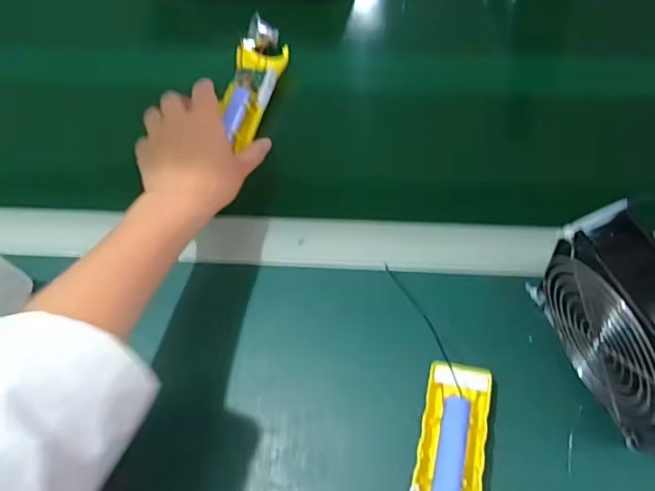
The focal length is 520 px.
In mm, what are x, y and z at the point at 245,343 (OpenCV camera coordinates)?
(-58, 71, 430)

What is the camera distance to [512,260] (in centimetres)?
42.9

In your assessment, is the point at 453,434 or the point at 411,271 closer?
the point at 453,434

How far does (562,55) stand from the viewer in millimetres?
670

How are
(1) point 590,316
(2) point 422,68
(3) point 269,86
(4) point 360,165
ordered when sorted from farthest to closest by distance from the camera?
1. (4) point 360,165
2. (2) point 422,68
3. (3) point 269,86
4. (1) point 590,316

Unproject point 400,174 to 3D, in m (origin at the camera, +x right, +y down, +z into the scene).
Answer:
(0.126, -0.121, 0.855)

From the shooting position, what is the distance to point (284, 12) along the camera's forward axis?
800 millimetres

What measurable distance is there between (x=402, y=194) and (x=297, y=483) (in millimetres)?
556

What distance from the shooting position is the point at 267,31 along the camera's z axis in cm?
57.5

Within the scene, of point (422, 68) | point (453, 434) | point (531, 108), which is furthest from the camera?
point (422, 68)

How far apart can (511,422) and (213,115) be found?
33.9 centimetres

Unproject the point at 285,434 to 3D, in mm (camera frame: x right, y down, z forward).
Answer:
(-25, 127, 393)

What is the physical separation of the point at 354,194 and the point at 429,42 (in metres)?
0.281

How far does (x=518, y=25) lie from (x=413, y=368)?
58.4 cm

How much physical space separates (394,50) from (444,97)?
113mm

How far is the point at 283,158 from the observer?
2.954 feet

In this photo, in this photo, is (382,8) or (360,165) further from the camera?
(360,165)

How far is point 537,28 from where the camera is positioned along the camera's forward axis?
70.9cm

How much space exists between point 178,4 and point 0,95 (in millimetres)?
303

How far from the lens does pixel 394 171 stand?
859 mm

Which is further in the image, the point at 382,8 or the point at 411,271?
the point at 382,8

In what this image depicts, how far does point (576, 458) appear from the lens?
343mm

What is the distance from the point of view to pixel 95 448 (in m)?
0.286
